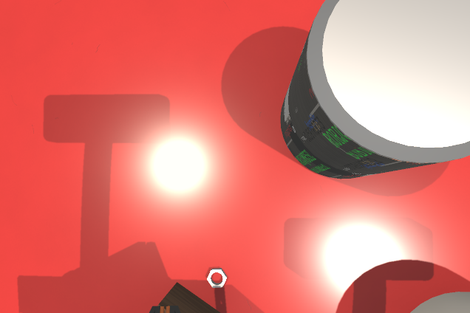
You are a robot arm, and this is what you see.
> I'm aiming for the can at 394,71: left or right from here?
It's right for the can at 394,71.
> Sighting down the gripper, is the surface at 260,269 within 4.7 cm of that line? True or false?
false
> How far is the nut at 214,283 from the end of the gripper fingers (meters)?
It's 0.089 m.
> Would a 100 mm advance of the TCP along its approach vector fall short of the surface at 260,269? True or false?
false
